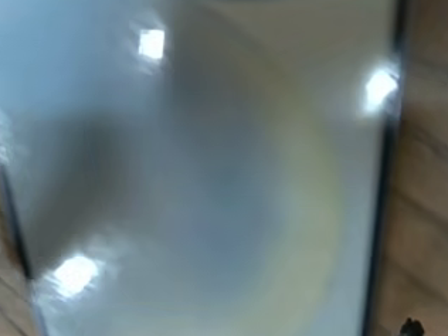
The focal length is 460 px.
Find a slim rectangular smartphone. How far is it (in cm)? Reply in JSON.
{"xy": [185, 60], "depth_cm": 8.3}
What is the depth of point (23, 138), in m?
0.091
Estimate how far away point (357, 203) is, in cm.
9.7
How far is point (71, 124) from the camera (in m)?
0.089
